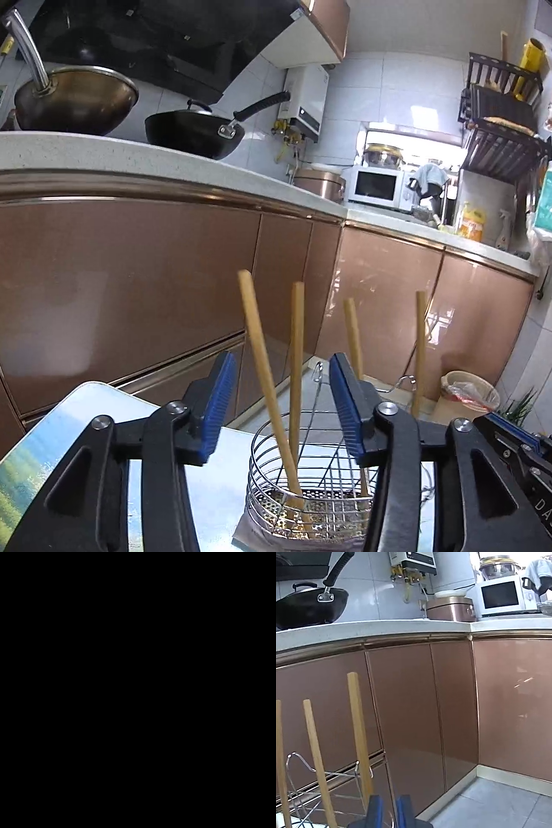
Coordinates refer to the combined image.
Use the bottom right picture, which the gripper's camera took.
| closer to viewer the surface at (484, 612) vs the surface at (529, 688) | the surface at (529, 688) |
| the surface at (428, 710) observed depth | 0.838 metres |
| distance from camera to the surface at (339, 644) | 0.566 metres |
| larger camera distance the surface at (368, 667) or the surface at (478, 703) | the surface at (478, 703) |
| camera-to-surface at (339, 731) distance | 0.575 metres |
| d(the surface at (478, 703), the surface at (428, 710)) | 0.369 metres |
